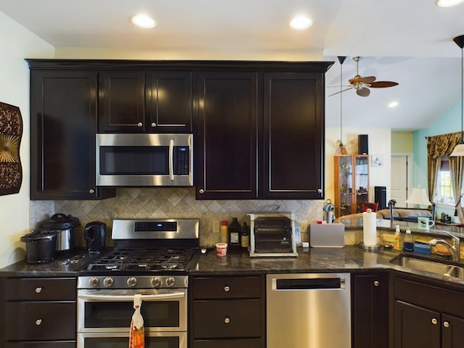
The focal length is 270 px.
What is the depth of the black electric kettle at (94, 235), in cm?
232.8
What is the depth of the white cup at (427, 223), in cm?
257.8
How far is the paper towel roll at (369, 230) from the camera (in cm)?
245.7
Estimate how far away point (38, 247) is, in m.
2.027
